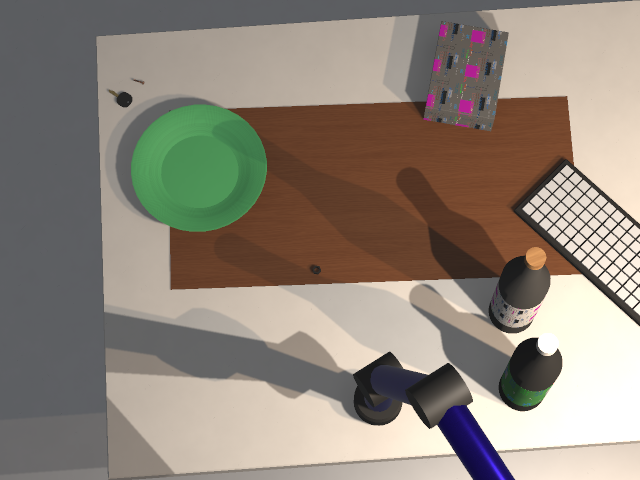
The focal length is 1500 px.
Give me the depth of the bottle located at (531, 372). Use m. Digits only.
2.22

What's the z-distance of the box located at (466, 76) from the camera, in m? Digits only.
2.54

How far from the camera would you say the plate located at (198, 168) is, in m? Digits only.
2.55

